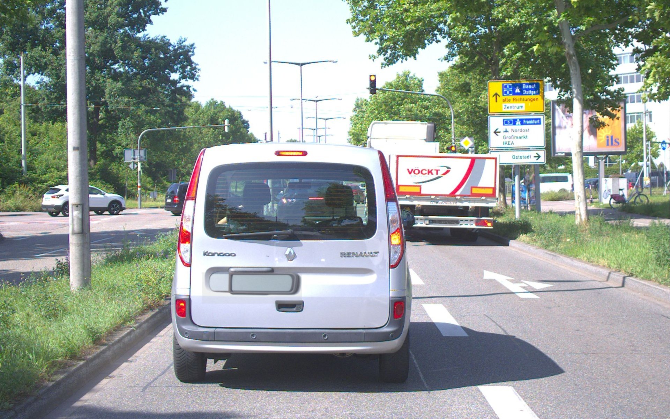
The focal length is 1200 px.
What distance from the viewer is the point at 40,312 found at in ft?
35.9

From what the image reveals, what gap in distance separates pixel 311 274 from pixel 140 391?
1.63 m

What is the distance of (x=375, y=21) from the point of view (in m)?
43.8

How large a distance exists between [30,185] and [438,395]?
66276 mm

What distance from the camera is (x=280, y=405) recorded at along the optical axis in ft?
27.0

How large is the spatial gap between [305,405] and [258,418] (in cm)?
50

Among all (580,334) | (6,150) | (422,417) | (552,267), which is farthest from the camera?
(6,150)

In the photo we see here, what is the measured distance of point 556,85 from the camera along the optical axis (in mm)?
43711

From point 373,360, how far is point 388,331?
0.72 feet

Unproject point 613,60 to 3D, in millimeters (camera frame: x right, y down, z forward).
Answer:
(9728, -4971, 41491)

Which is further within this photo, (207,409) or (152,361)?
(152,361)

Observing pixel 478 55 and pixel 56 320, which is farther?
pixel 478 55

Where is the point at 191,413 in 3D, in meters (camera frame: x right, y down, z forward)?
(-0.95, 1.39, 8.07)

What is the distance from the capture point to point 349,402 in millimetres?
8422

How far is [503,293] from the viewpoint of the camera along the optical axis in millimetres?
16801

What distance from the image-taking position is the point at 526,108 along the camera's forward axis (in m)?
41.6

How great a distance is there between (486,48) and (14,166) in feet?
125

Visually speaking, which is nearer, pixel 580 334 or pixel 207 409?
pixel 207 409

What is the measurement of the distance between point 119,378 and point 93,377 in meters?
0.46

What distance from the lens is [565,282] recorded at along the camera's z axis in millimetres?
18800

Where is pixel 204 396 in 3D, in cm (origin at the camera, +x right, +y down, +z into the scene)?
(-91, 134, 845)

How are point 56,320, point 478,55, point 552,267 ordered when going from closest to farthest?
1. point 56,320
2. point 552,267
3. point 478,55

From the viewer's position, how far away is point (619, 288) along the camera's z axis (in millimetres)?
17876
